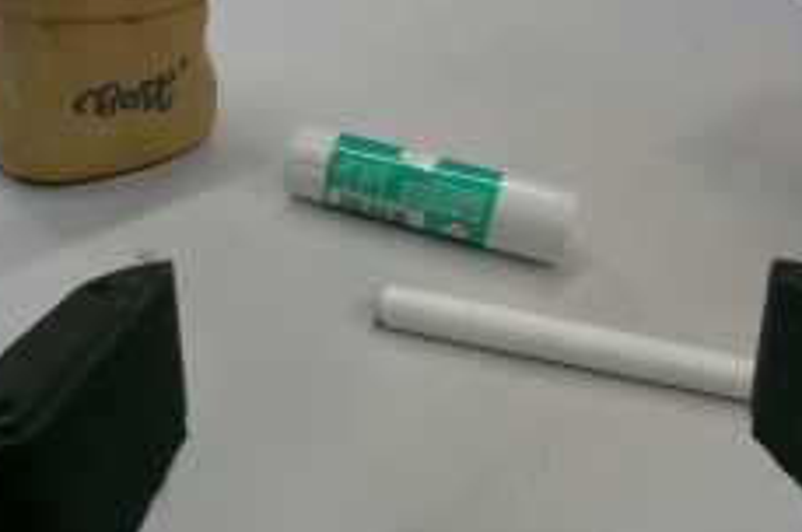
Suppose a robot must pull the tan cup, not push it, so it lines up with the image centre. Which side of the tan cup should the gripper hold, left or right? right
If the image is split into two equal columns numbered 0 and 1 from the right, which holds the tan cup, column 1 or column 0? column 1
